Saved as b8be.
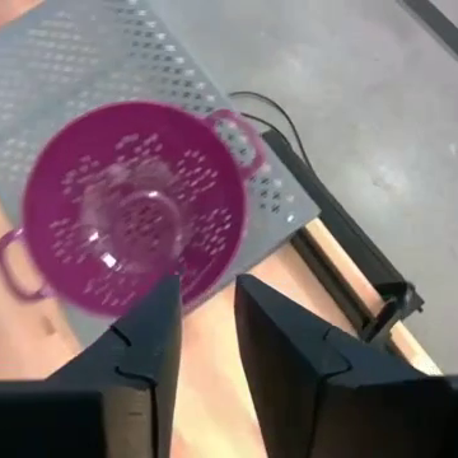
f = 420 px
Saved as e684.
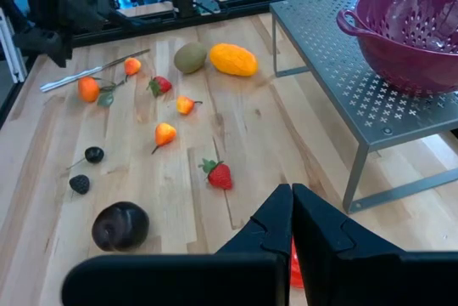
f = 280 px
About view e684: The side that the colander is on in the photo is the right.
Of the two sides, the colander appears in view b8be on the left.
